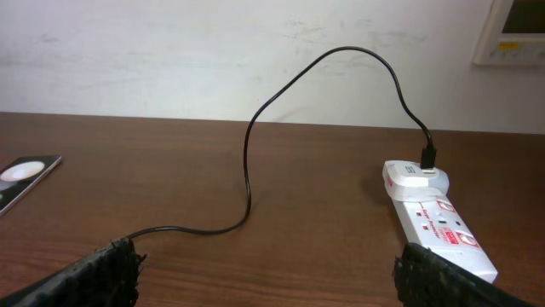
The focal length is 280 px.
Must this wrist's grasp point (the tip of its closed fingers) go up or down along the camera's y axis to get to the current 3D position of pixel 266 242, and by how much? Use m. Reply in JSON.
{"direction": "down", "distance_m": 0.069}

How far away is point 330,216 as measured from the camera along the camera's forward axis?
1.180 ft

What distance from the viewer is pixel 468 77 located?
53.0 cm

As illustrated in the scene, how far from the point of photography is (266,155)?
0.50m

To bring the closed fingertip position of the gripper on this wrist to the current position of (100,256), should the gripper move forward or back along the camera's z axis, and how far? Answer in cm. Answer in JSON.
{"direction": "back", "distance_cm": 1.8}

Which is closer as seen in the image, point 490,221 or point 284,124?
point 490,221

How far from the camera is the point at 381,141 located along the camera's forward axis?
1.780ft

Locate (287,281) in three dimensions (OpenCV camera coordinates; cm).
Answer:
(1.7, 12.9, 27.6)

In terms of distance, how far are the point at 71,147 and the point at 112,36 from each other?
24.0cm

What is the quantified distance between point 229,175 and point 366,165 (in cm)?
23.0

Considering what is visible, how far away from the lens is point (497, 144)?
1.733ft

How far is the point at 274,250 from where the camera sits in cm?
31.1

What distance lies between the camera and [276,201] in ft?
1.26

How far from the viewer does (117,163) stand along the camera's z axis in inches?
18.72

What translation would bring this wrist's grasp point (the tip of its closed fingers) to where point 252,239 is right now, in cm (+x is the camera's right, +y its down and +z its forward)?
(-2.1, 6.6, 23.0)

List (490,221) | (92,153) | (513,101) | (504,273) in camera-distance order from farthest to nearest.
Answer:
(513,101) → (92,153) → (490,221) → (504,273)

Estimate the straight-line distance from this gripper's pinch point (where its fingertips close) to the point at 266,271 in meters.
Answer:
0.21

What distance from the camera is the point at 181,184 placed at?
42.0 centimetres

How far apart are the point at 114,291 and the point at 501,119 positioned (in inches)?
28.27

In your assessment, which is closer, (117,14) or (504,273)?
(504,273)

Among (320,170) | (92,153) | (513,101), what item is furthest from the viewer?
(513,101)

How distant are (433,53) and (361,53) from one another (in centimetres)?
13.3

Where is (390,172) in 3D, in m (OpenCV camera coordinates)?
(0.165, 0.027, 0.380)

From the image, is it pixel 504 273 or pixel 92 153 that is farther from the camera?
pixel 92 153

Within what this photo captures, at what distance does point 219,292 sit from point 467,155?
18.94 inches

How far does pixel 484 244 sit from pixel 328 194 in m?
0.19

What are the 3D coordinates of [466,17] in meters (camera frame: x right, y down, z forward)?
(0.346, -0.239, 0.483)
